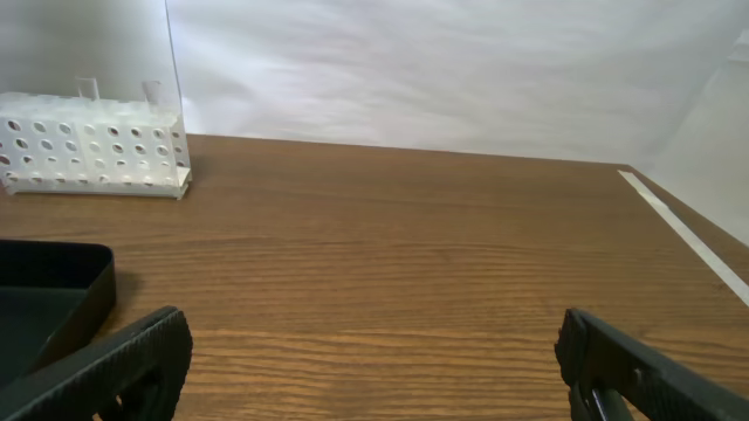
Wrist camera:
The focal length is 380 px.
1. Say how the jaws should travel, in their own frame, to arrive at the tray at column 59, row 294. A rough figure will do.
left by 26 cm / down by 13 cm / forward by 16 cm
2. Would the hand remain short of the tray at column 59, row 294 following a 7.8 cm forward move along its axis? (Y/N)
Y
